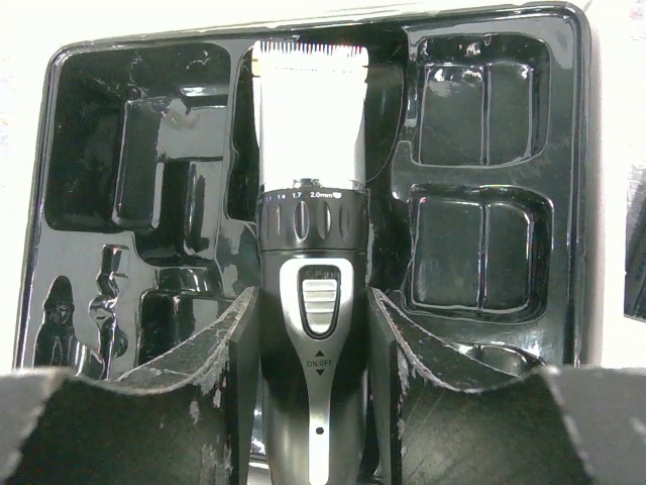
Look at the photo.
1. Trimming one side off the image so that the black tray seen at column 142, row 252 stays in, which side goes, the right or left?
Right
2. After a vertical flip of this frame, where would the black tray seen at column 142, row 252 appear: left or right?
Left
